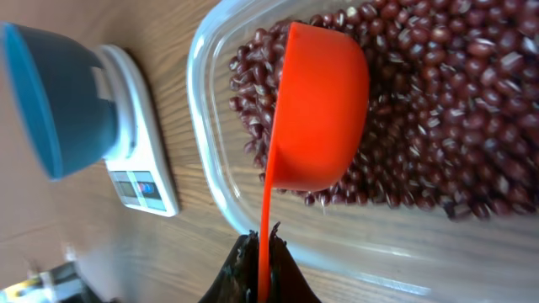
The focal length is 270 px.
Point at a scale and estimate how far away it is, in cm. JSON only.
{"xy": [139, 172], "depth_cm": 34.2}
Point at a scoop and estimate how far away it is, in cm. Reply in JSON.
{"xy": [322, 97], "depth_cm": 9.5}
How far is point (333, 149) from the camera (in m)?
0.098
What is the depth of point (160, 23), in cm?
27.5
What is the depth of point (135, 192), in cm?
37.5
